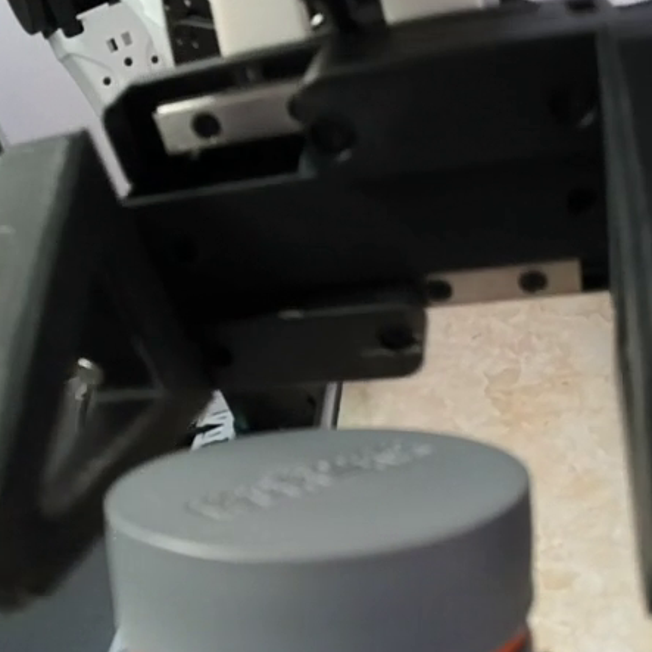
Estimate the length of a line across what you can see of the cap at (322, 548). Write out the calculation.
Physical span ~ 4.5 cm
Edges: (108, 548), (530, 548)
Span in the image = 530 - 108 = 422 px
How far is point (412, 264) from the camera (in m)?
0.145
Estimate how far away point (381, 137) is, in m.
0.122
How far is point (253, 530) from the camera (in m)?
0.069
